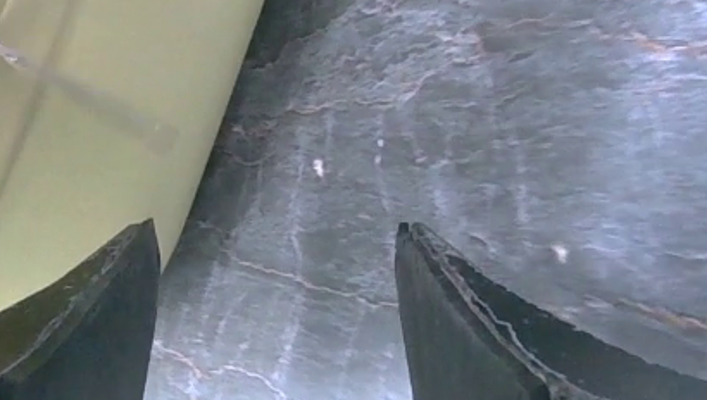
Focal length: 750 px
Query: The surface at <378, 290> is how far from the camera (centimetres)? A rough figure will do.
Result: The surface at <378, 290> sits about 20 cm away.
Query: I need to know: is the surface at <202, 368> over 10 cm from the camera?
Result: yes
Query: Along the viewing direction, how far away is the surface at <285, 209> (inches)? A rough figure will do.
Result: Close to 9 in.
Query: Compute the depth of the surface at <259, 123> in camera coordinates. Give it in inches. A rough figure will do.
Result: The camera is 9 in from the surface at <259, 123>.
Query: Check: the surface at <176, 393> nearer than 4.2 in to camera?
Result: no
